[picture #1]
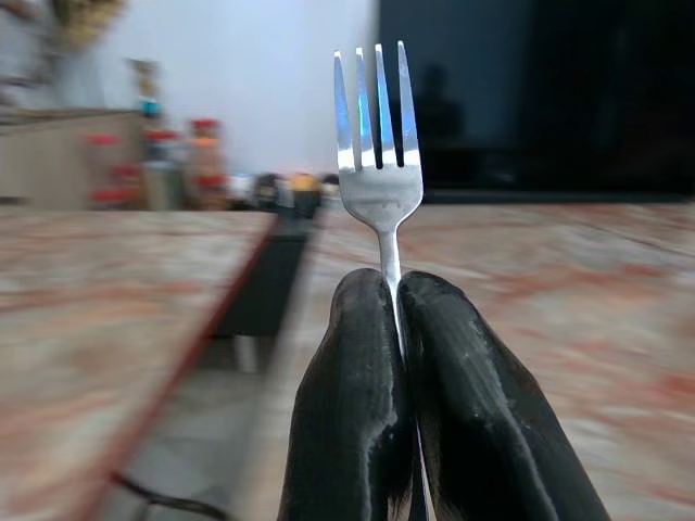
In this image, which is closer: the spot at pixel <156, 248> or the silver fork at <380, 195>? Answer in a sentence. Of the spot at pixel <156, 248> and the silver fork at <380, 195>, the lower depth value goes to the silver fork at <380, 195>.
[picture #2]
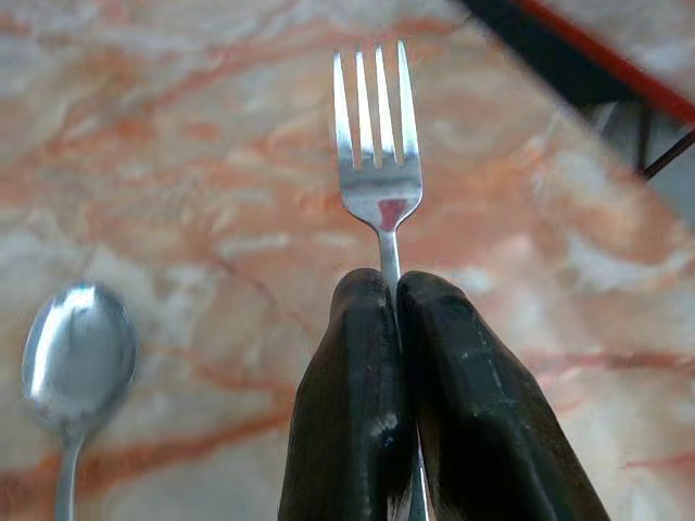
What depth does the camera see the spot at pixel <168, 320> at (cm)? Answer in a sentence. The distance between the lens and the spot at pixel <168, 320> is 18.3 centimeters.
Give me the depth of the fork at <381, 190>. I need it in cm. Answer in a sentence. The distance between the lens and the fork at <381, 190> is 11.8 centimeters.
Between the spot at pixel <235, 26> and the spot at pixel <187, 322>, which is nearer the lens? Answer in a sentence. When the spot at pixel <187, 322> and the spot at pixel <235, 26> are compared by distance to the camera, the closer is the spot at pixel <187, 322>.
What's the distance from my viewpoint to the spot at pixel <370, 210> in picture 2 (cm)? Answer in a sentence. The spot at pixel <370, 210> in picture 2 has a depth from the camera of 11.4 centimeters.
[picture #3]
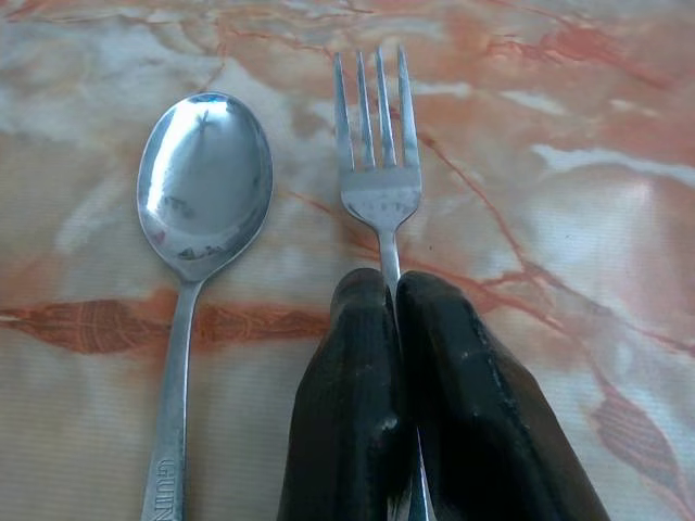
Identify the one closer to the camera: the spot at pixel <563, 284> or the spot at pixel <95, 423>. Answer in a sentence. In the depth comparison of the spot at pixel <563, 284> and the spot at pixel <95, 423>, the closer one is the spot at pixel <95, 423>.
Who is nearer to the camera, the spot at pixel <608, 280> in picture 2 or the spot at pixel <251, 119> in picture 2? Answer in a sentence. Looking at the spot at pixel <608, 280> in picture 2 and the spot at pixel <251, 119> in picture 2, the camera sits closer to the spot at pixel <608, 280> in picture 2.
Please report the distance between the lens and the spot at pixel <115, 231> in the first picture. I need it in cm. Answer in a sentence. The spot at pixel <115, 231> in the first picture sits 84.7 centimeters from the camera.
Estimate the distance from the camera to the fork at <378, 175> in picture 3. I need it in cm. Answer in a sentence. Seen from the camera, the fork at <378, 175> in picture 3 lies at a depth of 12.4 centimeters.
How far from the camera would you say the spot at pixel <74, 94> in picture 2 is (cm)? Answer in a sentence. The z-distance from the camera to the spot at pixel <74, 94> in picture 2 is 31.3 centimeters.
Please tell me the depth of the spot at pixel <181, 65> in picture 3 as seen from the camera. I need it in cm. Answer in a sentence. From the lens, the spot at pixel <181, 65> in picture 3 is about 18.9 centimeters away.
